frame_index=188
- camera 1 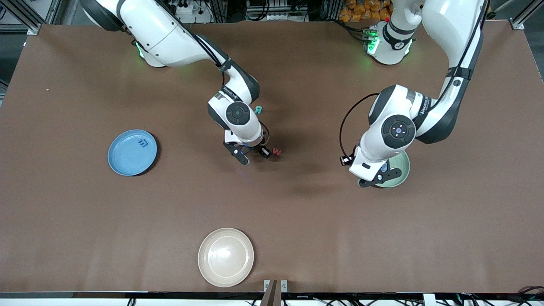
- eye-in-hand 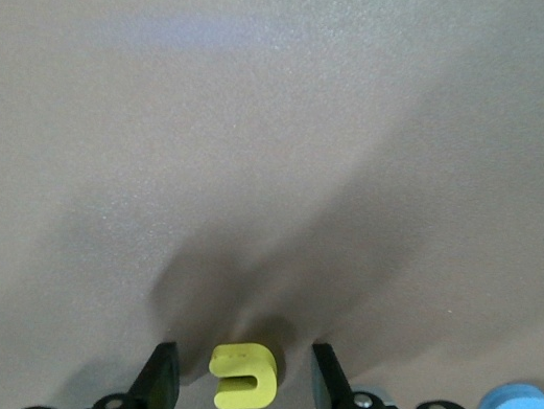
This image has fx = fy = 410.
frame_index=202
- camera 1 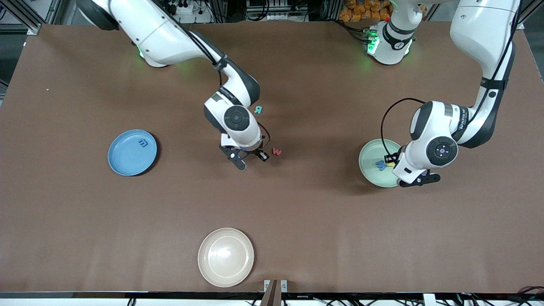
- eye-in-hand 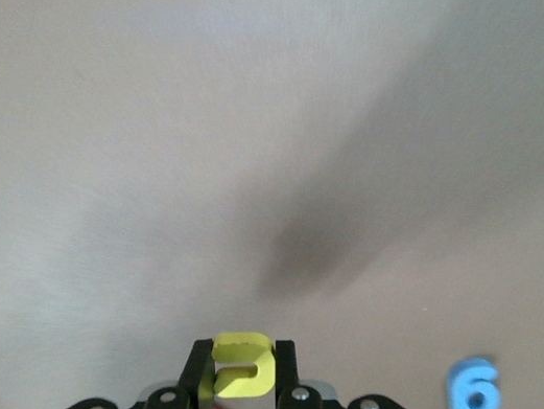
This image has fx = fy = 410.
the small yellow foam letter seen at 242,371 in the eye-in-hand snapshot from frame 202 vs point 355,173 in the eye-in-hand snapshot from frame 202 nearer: the small yellow foam letter seen at 242,371 in the eye-in-hand snapshot from frame 202
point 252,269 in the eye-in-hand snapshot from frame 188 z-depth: 15 cm
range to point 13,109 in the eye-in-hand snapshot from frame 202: 18 cm
